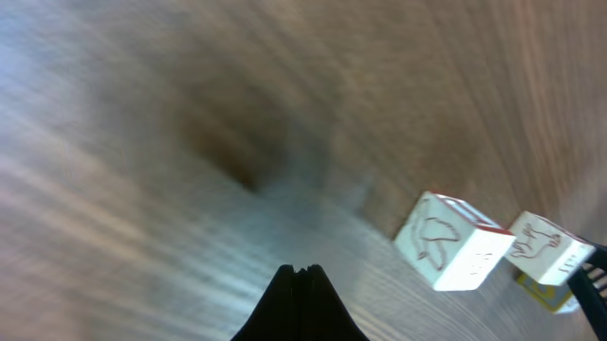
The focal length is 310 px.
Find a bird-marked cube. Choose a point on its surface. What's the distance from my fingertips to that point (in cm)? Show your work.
Where the fingertips would meet: at (301, 280), depth ≈ 9.5 cm
Bird-marked cube: at (451, 242), depth ≈ 12.0 cm
Ahead = object depth - fingertip depth = 12.0 - 9.5 = 2.5 cm
Right of the fingertips ≈ 5.9 cm
Down from the fingertips ≈ -0.6 cm
Straight-line distance = sqrt(ahead^2 + right^2 + down^2) = sqrt(2.5^2 + 5.9^2 + (-0.6)^2) = 6.4 cm
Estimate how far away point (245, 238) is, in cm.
11.1
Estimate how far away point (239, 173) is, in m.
0.098
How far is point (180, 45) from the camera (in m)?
0.075
